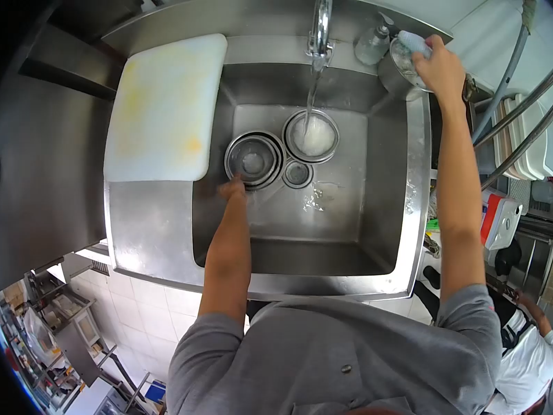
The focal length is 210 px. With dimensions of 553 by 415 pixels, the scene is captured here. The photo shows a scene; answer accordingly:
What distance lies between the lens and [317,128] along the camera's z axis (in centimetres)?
68.3

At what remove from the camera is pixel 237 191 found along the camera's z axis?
0.55 m

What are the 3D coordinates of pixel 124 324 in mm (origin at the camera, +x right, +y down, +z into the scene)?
(-1752, 1267, 1646)

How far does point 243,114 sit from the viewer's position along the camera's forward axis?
739 mm

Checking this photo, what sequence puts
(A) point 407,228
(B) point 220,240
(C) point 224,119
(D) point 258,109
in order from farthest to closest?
(D) point 258,109 > (C) point 224,119 > (A) point 407,228 > (B) point 220,240

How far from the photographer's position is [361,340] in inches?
8.76

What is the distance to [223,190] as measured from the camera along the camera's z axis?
0.58 meters

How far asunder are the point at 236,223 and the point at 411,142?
18.10 inches

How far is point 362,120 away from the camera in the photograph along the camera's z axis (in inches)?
27.29

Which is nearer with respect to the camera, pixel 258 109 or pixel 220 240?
pixel 220 240

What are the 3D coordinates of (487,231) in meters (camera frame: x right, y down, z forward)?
(0.916, 0.098, 0.576)

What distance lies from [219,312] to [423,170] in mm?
539

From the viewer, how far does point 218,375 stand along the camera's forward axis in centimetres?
16.4

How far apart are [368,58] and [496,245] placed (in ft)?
2.98

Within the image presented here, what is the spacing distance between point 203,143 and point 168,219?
0.20 meters

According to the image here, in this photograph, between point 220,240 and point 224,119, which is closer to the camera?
point 220,240

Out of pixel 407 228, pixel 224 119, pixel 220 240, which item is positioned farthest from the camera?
pixel 224 119

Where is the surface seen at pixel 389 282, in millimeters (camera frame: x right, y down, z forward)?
(291, 198, 471)

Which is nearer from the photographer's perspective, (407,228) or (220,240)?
(220,240)

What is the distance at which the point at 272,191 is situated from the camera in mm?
776

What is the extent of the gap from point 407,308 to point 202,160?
67.17 inches

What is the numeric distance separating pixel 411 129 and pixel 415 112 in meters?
0.05

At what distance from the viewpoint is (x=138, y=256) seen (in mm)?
498
